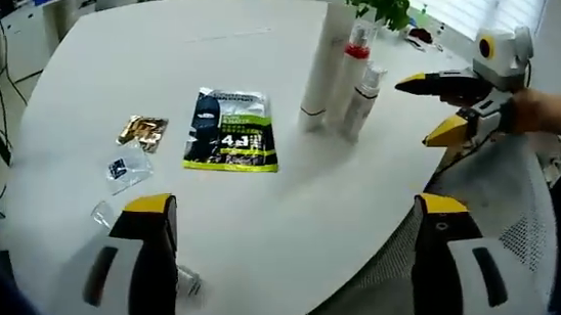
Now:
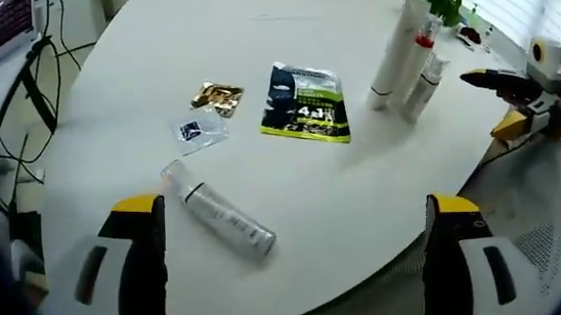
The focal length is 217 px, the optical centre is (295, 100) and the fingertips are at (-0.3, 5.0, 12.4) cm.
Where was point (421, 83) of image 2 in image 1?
[356, 97]
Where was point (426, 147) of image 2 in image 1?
[367, 164]
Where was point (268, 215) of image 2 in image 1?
[195, 253]
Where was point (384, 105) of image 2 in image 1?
[319, 125]
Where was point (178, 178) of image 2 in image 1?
[106, 220]
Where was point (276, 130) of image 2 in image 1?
[199, 163]
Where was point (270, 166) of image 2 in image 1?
[194, 202]
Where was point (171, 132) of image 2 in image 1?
[101, 170]
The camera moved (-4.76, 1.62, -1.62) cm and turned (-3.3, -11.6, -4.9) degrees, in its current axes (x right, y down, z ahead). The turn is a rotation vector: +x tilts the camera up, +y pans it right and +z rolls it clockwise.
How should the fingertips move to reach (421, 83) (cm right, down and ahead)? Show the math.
Match in image 1: (356, 97)
Lens distortion: too large to triangulate
Depth by eye ≈ 29.1 cm
Right of the camera ≈ 19.2 cm
Down from the camera ≈ -2.7 cm
Offset = (right, down, depth) − fingertips = (19.2, -2.7, 29.1) − (-0.3, 5.0, 12.4) = (19.5, -7.7, 16.7) cm
Is that point where the fingertips would close? no
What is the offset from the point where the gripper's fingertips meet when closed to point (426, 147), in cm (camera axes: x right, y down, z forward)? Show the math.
Match in image 1: (367, 164)
Lens distortion: too large to triangulate
Depth by eye ≈ 29.0 cm
Right of the camera ≈ 20.5 cm
Down from the camera ≈ 7.4 cm
Offset = (right, down, depth) − fingertips = (20.5, 7.4, 29.0) − (-0.3, 5.0, 12.4) = (20.8, 2.4, 16.6) cm
Is that point where the fingertips would close? no
